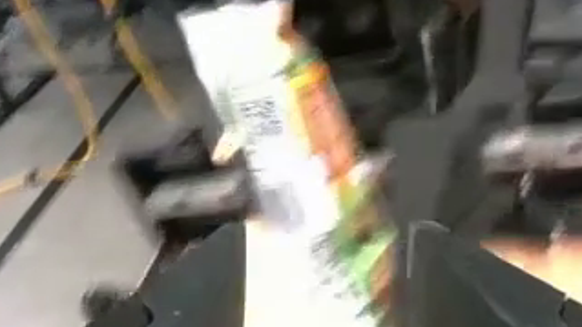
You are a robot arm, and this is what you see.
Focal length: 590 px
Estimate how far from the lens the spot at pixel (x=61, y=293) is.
about 6.4 ft
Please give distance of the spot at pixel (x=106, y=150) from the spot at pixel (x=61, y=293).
about 2.7 ft
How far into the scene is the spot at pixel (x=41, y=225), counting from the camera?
about 7.4 ft
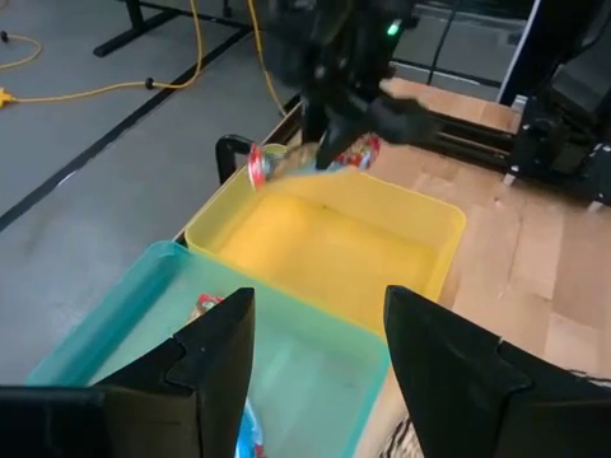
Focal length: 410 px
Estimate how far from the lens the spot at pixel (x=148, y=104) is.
about 7.4 ft
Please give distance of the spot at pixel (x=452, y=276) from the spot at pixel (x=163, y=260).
about 1.1 ft
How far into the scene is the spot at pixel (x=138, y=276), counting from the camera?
about 1.3 ft
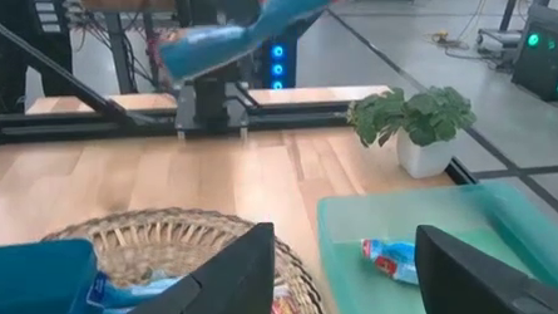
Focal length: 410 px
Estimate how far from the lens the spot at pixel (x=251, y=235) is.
about 0.3 ft
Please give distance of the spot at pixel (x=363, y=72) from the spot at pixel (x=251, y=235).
about 11.5 ft
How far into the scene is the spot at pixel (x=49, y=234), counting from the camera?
about 1.7 ft
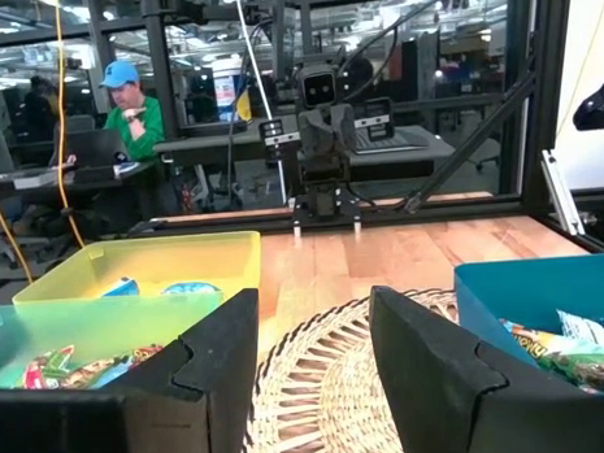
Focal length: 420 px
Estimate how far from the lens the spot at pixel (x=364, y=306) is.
about 1.6 ft
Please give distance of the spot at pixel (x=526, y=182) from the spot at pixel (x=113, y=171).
about 5.9 ft
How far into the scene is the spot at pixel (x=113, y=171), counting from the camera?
about 6.5 ft
